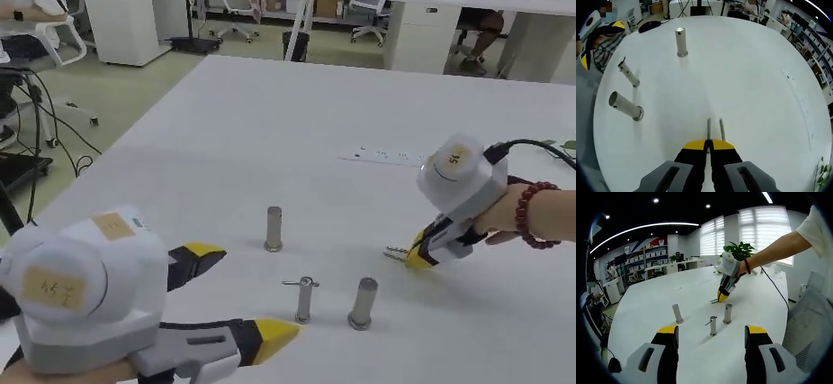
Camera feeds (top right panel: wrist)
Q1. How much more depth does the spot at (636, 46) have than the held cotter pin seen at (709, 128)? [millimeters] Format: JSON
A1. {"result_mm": 93}

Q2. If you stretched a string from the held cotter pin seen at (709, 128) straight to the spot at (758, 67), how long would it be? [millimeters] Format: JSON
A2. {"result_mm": 188}

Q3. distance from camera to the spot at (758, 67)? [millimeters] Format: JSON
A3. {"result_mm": 199}

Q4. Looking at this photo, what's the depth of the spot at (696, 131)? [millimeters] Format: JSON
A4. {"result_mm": 127}

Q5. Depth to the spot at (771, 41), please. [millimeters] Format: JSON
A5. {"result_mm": 317}

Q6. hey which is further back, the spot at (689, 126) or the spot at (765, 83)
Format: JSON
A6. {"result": "spot at (765, 83)"}

